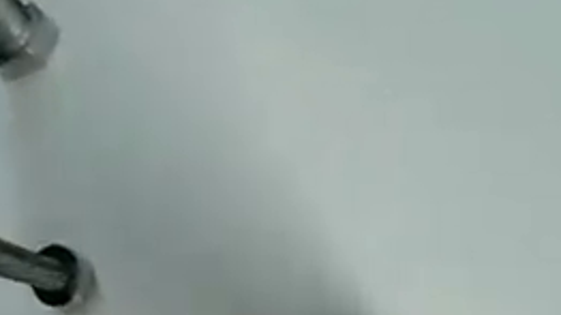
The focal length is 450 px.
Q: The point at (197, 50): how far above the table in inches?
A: Its height is 0.0 inches.
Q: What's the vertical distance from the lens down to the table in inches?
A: It's 5.5 inches up.
